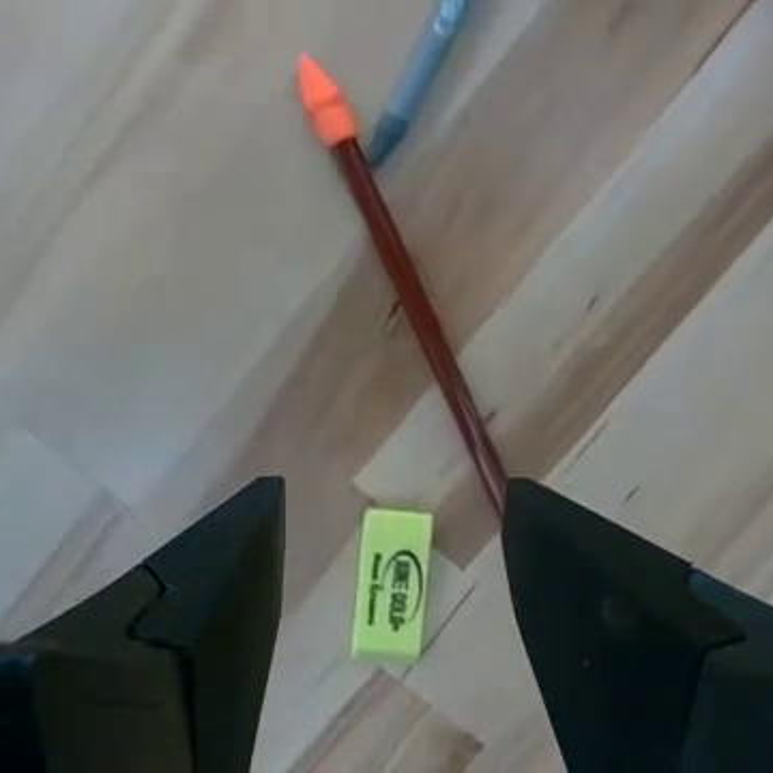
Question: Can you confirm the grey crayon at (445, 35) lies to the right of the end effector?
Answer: yes

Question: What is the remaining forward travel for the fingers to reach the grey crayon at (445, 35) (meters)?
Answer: about 0.111 meters

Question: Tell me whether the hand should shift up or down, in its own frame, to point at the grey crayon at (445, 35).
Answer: up

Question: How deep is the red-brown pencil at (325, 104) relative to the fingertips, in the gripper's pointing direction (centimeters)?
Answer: about 10.1 centimeters

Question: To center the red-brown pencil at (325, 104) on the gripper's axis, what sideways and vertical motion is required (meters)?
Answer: left 0.015 meters, then up 0.065 meters

